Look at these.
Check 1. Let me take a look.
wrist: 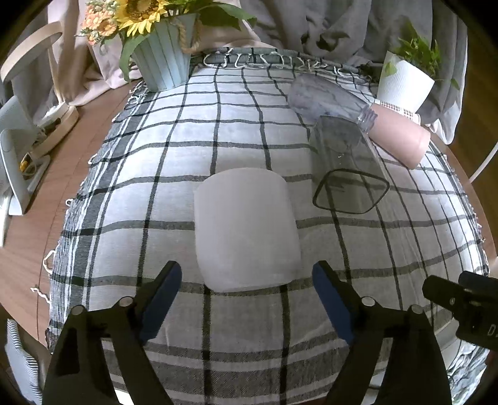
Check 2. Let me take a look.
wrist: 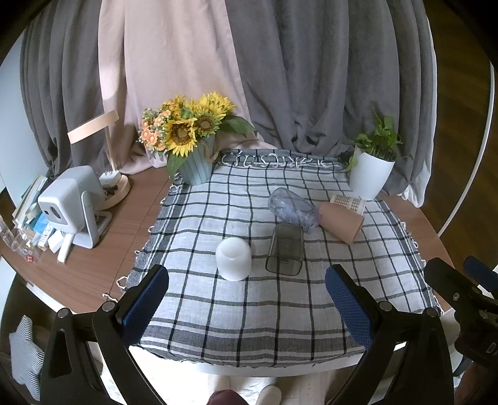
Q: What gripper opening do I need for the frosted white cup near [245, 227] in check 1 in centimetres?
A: 6.0
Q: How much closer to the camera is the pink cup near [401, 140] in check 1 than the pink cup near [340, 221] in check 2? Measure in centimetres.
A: 19.8
